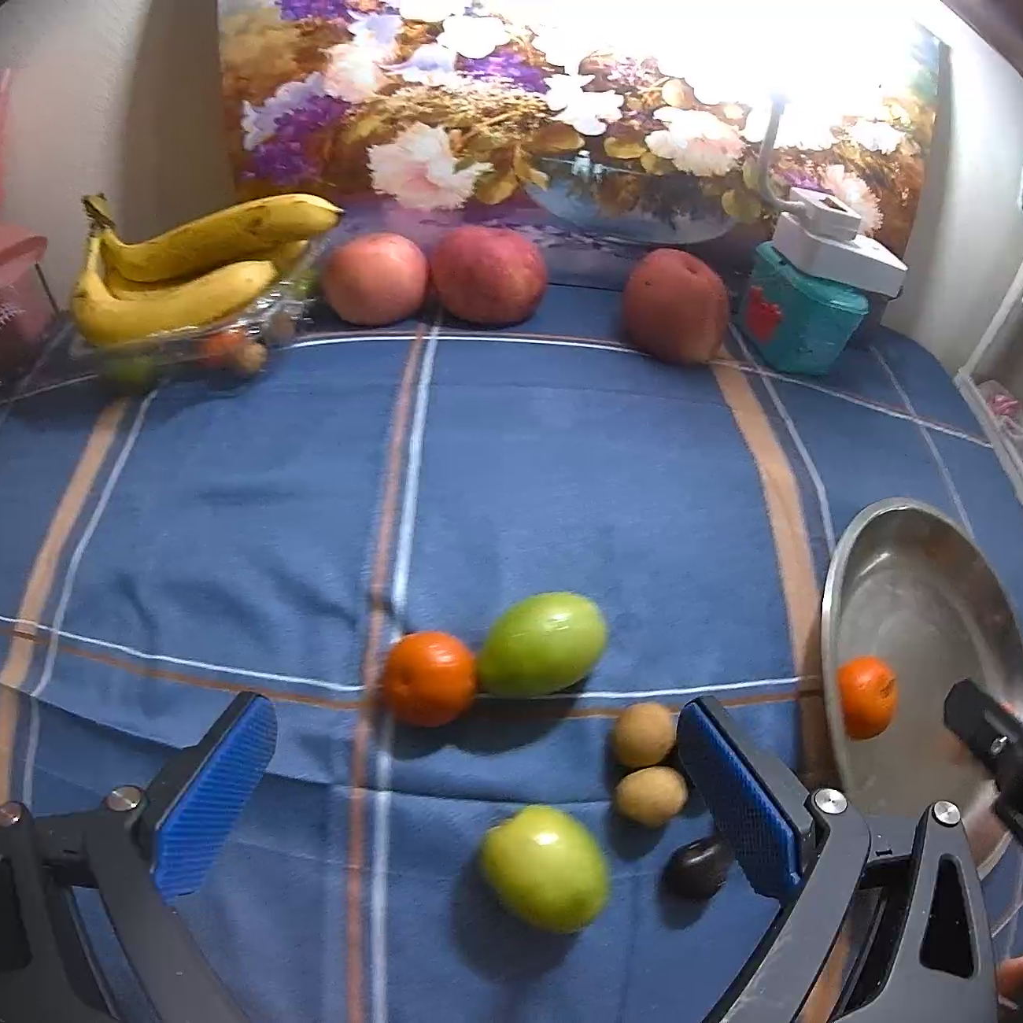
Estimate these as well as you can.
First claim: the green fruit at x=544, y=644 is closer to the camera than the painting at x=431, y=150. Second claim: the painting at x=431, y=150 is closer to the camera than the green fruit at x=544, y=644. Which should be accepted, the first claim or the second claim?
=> the first claim
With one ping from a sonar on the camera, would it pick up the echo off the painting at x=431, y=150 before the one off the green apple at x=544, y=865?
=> no
